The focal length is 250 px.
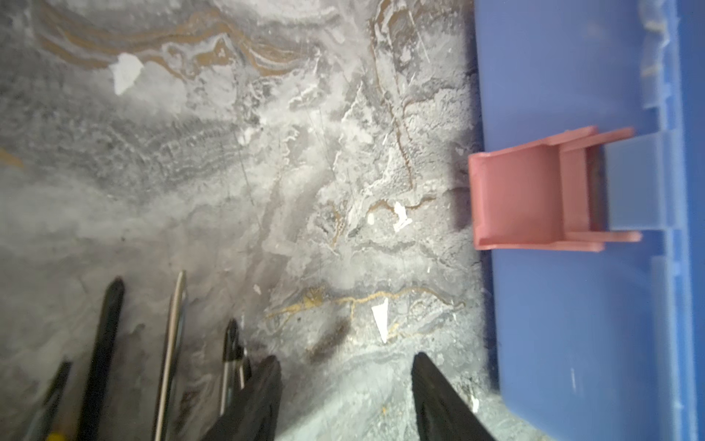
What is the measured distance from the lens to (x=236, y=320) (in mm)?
91

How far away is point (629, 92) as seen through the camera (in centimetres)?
8.6

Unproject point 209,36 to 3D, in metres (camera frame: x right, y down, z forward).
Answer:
(-0.050, -0.065, 0.091)

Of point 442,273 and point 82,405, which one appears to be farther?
point 442,273

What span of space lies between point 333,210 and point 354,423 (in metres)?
0.093

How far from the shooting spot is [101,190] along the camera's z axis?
76mm

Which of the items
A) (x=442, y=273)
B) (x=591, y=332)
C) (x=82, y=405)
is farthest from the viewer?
(x=442, y=273)

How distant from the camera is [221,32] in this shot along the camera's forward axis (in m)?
0.093

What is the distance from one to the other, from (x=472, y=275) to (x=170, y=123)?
0.551ft

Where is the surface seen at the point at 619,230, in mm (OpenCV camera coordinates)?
(95, 1, 86)

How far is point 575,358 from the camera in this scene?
0.106 metres

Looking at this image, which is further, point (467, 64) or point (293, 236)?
point (467, 64)

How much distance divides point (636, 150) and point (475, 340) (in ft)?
0.388

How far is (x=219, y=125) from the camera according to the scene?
9.2cm

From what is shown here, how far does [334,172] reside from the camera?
0.113m

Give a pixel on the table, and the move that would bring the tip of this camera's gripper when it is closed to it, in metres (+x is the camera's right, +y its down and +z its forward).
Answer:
(191, 153), offset (-0.054, -0.075, -0.006)

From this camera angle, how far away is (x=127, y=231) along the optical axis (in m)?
0.079

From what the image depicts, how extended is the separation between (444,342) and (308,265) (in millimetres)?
94
